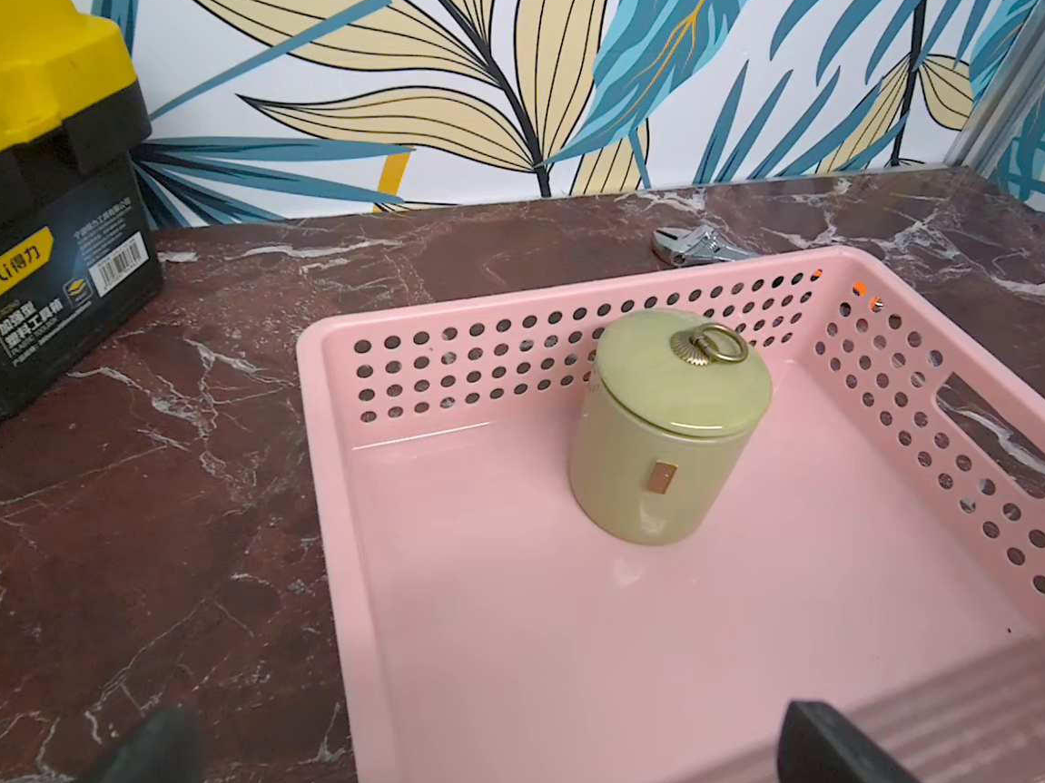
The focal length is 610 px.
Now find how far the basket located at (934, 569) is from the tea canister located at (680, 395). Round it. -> I get 0.19 metres.
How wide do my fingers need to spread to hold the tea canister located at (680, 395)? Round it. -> 0.07 metres or so.
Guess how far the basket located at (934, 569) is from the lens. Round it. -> Close to 0.32 metres.
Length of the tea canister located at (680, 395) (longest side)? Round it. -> Roughly 0.11 metres.
